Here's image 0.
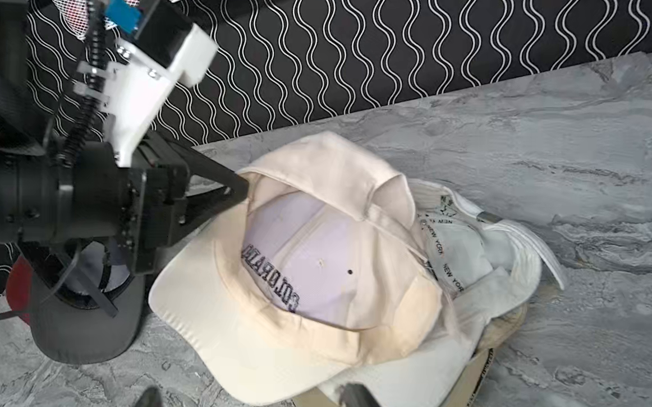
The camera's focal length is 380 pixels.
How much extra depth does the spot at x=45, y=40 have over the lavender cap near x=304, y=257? It's 13.1 inches deeper.
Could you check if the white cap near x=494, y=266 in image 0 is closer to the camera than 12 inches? Nope.
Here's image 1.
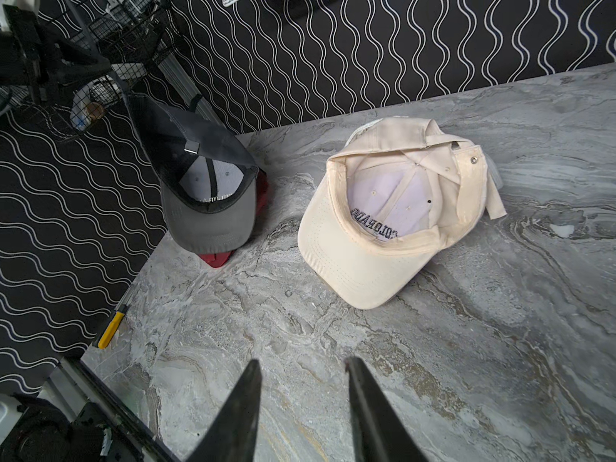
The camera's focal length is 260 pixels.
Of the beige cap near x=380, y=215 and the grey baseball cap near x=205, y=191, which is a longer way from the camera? The grey baseball cap is deeper.
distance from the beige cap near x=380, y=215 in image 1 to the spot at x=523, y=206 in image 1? About 7.5 inches, straight-line.
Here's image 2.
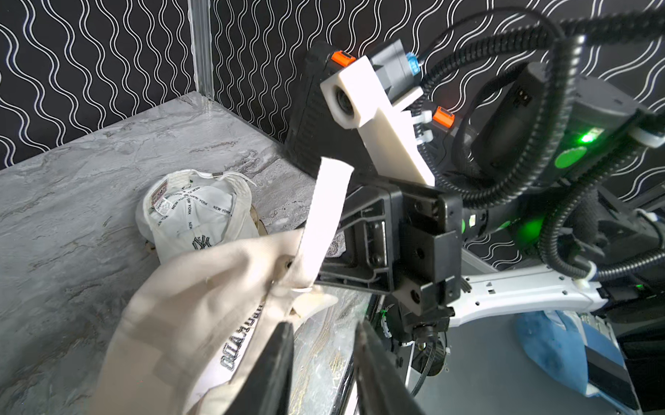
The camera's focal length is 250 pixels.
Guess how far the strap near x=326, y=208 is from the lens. I'd say 4.8 inches.
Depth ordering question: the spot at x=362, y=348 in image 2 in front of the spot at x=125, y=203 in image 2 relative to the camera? Yep.
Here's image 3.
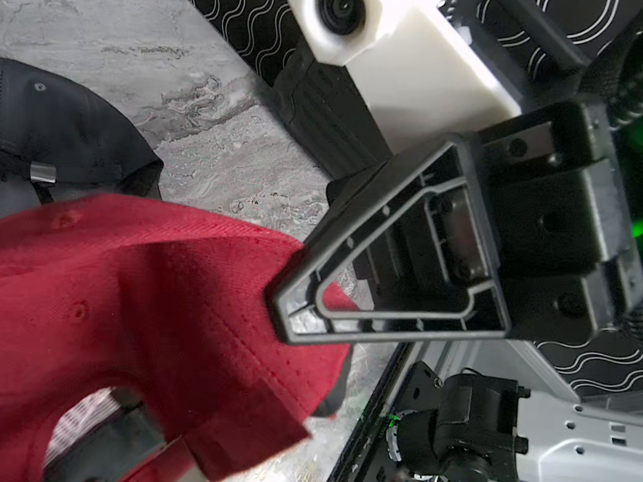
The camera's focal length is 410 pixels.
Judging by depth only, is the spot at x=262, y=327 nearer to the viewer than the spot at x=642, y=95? Yep.
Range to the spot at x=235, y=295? Looks like 4.9 inches.
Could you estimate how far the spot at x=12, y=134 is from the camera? It's roughly 12.5 inches from the lens.
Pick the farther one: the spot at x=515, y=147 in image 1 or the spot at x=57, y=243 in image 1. The spot at x=57, y=243 in image 1 is further.
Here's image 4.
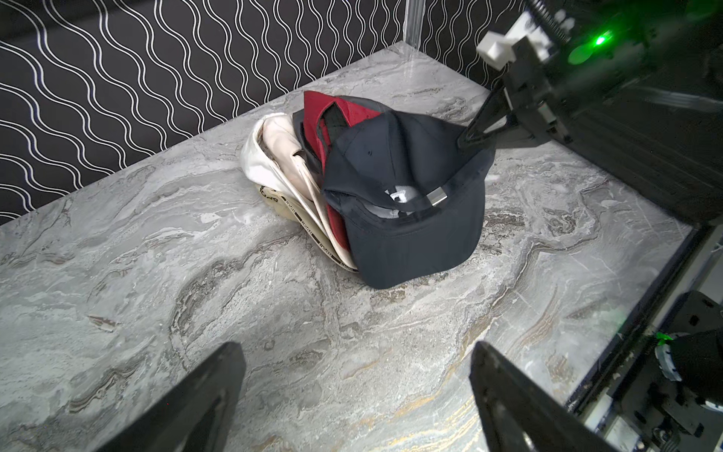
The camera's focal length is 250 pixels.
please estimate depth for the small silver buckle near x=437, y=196 Close to 11.3 inches.
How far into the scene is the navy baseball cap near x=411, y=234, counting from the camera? Approximately 11.1 inches.
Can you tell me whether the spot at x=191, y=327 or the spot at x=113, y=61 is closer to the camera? It looks like the spot at x=191, y=327 is nearer.
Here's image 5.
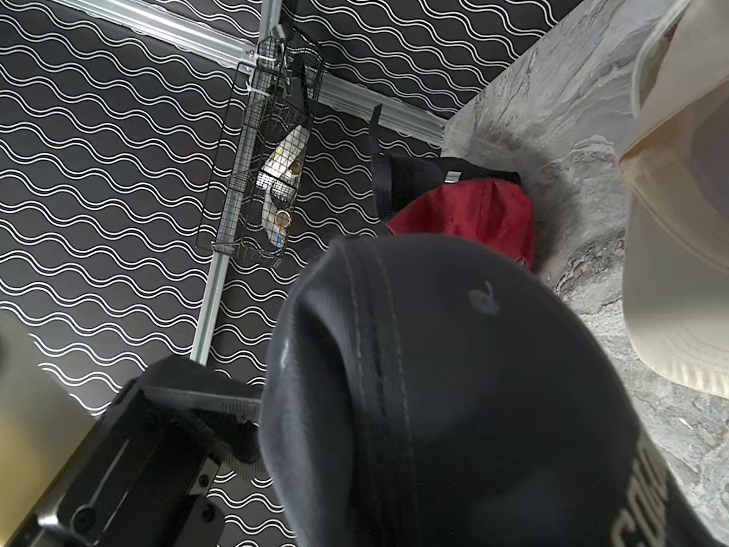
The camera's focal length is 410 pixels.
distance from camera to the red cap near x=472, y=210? Around 22.0 inches.
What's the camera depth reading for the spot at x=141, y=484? The camera is 5.9 inches from the spot at x=141, y=484.
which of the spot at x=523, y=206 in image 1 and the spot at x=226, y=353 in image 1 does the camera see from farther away The spot at x=226, y=353 in image 1.
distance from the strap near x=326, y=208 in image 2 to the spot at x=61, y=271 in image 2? Roughly 19.3 inches.
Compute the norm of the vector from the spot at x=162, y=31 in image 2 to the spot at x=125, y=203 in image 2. Estimated: 16.4 inches.
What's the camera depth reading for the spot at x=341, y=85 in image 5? Maybe 34.3 inches.
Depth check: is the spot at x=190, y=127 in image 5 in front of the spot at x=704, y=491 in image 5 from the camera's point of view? Nope.
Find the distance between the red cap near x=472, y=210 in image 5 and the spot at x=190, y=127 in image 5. Approximately 22.1 inches.
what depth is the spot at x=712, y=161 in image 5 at The depth is 11.0 inches.
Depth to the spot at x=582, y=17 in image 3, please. About 18.8 inches.
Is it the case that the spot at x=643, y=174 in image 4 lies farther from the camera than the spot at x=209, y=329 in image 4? Yep.
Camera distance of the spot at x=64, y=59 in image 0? Looks like 28.2 inches.
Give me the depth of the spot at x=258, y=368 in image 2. It's 2.8 inches away.
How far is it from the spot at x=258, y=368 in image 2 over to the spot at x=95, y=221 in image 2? About 21.0 inches.
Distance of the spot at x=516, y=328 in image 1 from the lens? About 11.2 inches.
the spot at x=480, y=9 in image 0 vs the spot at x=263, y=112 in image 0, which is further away Looks like the spot at x=263, y=112 in image 0.
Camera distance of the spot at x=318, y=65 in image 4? I'd say 25.2 inches.
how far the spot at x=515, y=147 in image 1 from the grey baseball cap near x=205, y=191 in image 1 ~21.6 inches
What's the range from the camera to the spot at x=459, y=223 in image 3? It's about 6.2 inches away.
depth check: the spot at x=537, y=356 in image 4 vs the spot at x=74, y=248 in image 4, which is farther The spot at x=74, y=248 in image 4.
